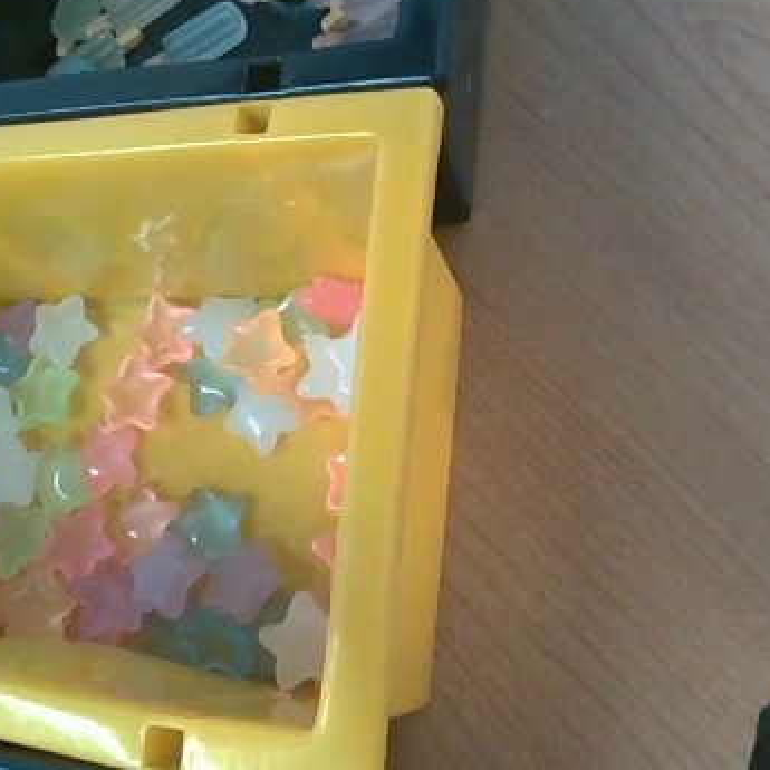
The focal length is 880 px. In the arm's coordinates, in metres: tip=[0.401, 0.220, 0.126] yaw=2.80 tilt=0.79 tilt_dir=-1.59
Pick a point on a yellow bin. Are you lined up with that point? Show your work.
Yellow bin: at (233, 199)
Where the gripper would land if lowered vertically: (500, 698)
Gap right in the image ≈ -0.042 m
Gap up in the image ≈ 0.100 m
Image right, in the arm's axes = (cos(yaw), sin(yaw)) = (cos(2.80), sin(2.80)) = (-0.942, 0.335)
Image up, in the arm's axes = (-sin(yaw), cos(yaw)) = (-0.335, -0.942)
Move = gap right × image right + gap up × image up = -0.042 × (-0.942, 0.335) + 0.100 × (-0.335, -0.942) = (0.006, -0.108) m
Target = tip + move = (0.401, 0.220) + (0.006, -0.108) = (0.407, 0.112) m
Distance to move = √(0.006² + (-0.108)²) = 0.108 m
Lined up (within 0.02 m)? 0.108 ≥ 0.02, so no
